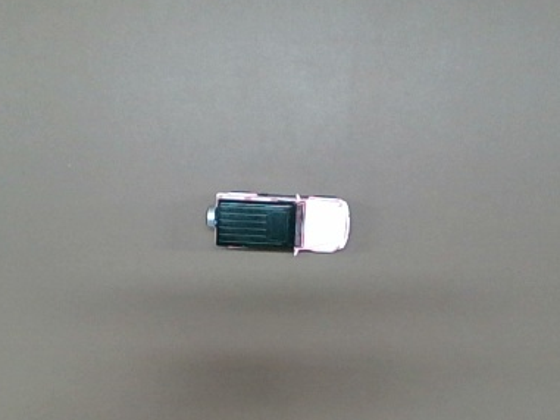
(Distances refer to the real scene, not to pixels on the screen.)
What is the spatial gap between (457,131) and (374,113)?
8.0cm

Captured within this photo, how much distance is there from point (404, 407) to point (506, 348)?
11.7cm

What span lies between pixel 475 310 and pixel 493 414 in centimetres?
11.2

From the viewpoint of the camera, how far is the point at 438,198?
54.9 centimetres

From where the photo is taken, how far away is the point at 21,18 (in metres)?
0.540

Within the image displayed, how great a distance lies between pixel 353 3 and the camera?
53.1 centimetres

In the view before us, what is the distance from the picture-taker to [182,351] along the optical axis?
571 millimetres

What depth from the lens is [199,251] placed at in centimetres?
56.2

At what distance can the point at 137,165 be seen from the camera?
553mm

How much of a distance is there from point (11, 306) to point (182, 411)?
20.6cm

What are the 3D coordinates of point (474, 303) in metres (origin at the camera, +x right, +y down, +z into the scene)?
(0.191, 0.092, 0.557)

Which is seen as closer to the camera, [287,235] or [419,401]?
[287,235]

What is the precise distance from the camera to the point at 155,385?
0.572 m

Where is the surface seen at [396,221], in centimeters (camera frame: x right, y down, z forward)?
(11.2, 1.1, 55.2)

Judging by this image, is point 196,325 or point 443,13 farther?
point 196,325

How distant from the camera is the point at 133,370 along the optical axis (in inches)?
22.50

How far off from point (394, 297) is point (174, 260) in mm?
221

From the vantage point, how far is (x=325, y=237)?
531mm

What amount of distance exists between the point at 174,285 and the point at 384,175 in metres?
0.233

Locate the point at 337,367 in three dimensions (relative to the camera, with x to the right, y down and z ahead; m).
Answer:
(0.058, 0.160, 0.569)

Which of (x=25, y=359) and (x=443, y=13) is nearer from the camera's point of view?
(x=443, y=13)
